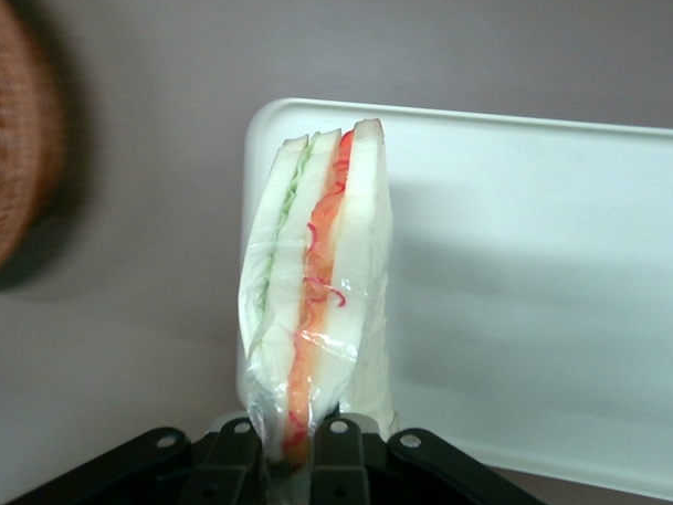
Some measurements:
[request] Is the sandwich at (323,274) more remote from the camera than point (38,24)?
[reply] No.
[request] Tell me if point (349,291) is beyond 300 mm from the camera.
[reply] No.
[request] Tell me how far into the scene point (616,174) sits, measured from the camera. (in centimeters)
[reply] 28.7 cm.
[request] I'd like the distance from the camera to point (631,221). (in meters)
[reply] 0.291 m.
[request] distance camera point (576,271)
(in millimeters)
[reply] 304 mm.
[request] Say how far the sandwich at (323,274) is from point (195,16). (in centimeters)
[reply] 27.2 cm.
